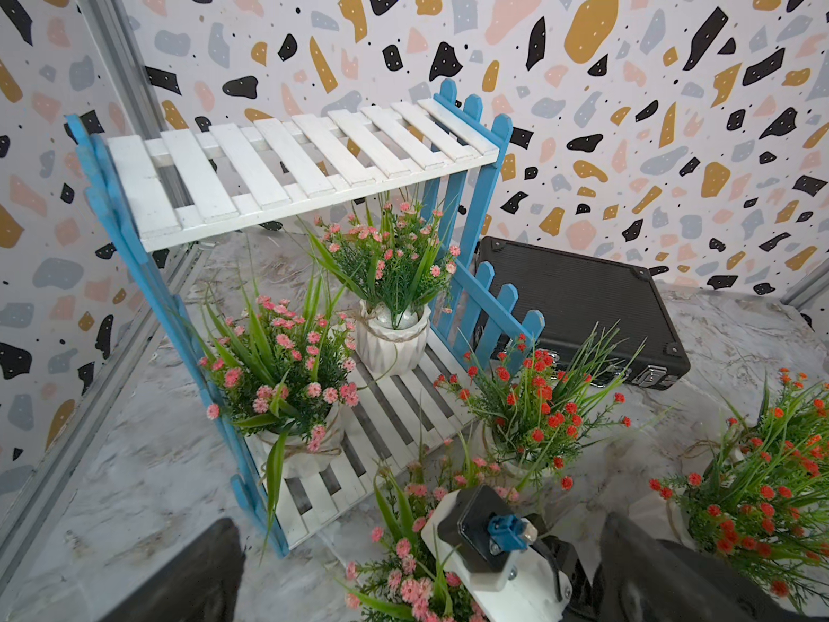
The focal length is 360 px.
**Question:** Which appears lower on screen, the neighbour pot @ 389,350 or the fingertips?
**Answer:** The fingertips

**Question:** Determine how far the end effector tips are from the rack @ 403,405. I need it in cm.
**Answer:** About 34.6 centimeters

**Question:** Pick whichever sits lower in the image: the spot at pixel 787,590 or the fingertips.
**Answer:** The spot at pixel 787,590

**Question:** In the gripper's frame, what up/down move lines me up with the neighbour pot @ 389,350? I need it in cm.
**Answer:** Down 12.1 centimeters

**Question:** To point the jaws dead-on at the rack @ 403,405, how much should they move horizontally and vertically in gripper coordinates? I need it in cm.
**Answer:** Left 2.1 centimeters, then down 18.8 centimeters

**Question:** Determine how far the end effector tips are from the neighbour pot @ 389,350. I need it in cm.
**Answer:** About 32.6 centimeters

